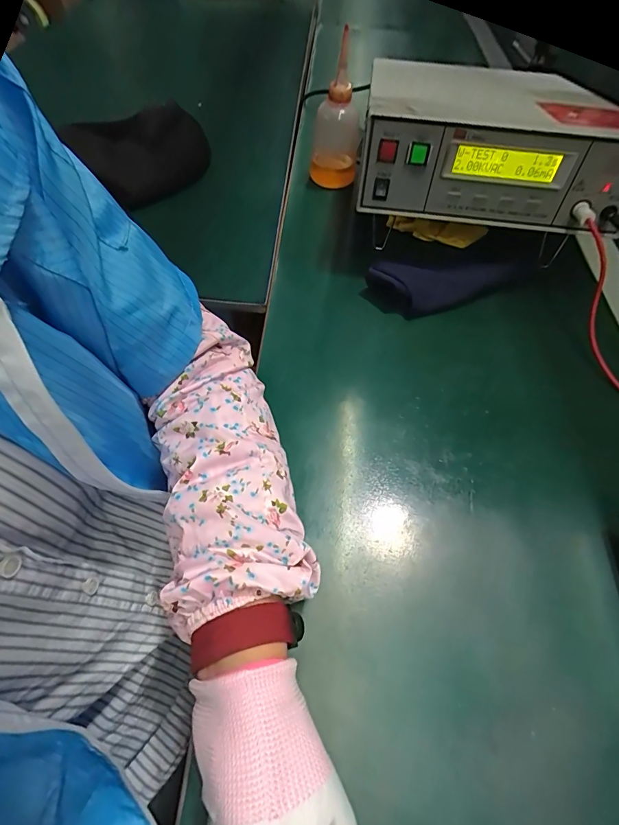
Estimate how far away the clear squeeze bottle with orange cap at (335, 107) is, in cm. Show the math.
Opposite edges: (346, 23), (326, 189)
True span ~ 23.0 cm
Span in the image = sqrt((346 - 326)**2 + (189 - 23)**2) = 167 px
Focal length ~ 390 px
Depth = focal length * true span / span in the image = 390 * 23.0 / 167 = 53.7 cm
